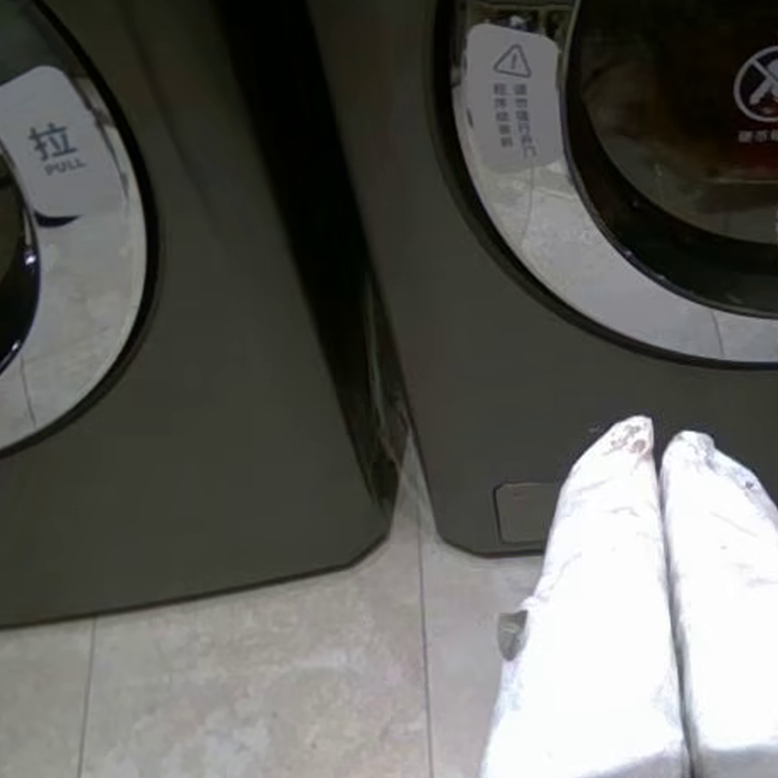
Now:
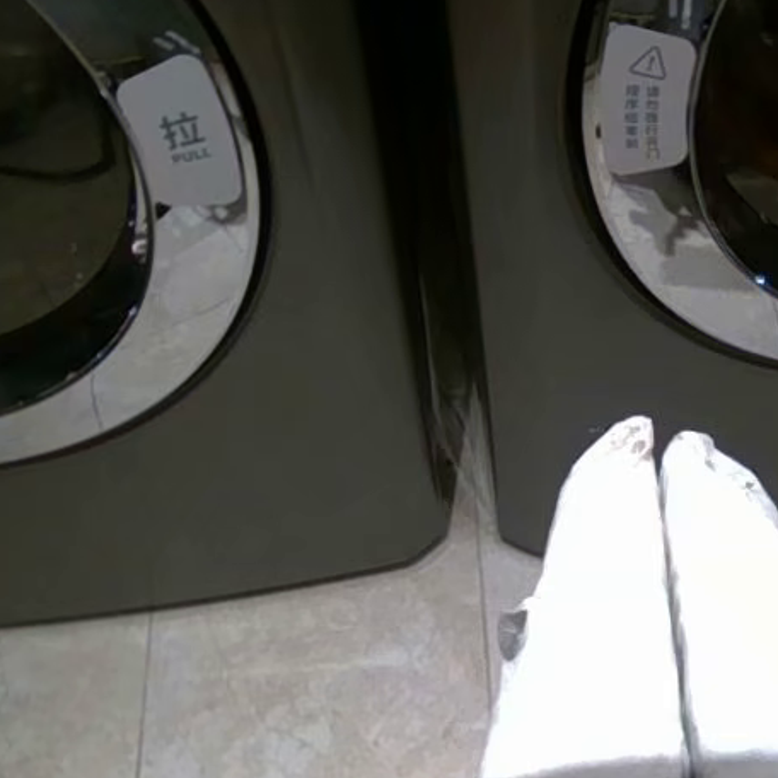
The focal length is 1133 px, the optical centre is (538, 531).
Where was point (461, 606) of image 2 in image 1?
[400, 607]
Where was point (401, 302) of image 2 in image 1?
[308, 306]
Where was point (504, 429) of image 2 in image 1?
[429, 430]
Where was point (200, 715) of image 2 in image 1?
[141, 720]
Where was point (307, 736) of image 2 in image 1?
[246, 738]
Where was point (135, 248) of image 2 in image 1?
[28, 259]
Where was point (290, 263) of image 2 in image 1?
[184, 271]
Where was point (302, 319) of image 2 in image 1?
[204, 325]
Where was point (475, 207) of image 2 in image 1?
[365, 209]
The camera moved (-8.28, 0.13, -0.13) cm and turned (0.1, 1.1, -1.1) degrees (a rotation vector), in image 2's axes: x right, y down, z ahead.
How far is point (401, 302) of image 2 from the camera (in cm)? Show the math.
Match in image 1: (308, 306)
Lens distortion: small
Without the rotation = (308, 306) rotated by (-0.1, -1.1, 1.1) degrees = (290, 303)
Disparity in x = 290 - 401 = -111 px
Pixels from centre = 290 - 538 = -248 px
Depth = (focal length * move right - pixels from centre * move ahead) / disparity = (1133 * (-8.28) - (-248) * (-0.13)) / (-111) = (-9381.24 - 32.24) / (-111) = -9413.48 / (-111) = 84.8 cm
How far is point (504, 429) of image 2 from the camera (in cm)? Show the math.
Match in image 1: (429, 430)
Lens distortion: small
Without the rotation = (429, 430) rotated by (-0.1, -1.1, 1.1) degrees = (409, 430)
Disparity in x = 409 - 504 = -95 px
Pixels from centre = 409 - 538 = -129 px
Depth = (focal length * move right - pixels from centre * move ahead) / disparity = (1133 * (-8.28) - (-129) * (-0.13)) / (-95) = (-9381.24 - 16.77) / (-95) = -9398.01 / (-95) = 98.9 cm
